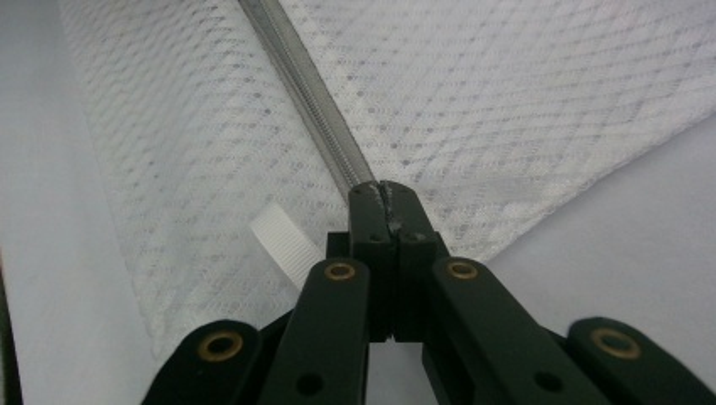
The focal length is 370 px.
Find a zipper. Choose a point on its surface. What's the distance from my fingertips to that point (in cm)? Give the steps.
Where the fingertips would meet: at (386, 223), depth ≈ 11.2 cm
Zipper: at (320, 112), depth ≈ 11.4 cm
Forward = object depth − fingertip depth = 11.4 − 11.2 = 0.2 cm
Right of the fingertips ≈ -2.0 cm
Down from the fingertips ≈ -3.5 cm
Straight-line distance = √(forward² + right² + down²) = √(0.2² + (-2.0)² + (-3.5)²) = 4.0 cm
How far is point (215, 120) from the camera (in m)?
0.12
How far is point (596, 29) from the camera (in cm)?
12.6
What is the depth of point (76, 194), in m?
0.14
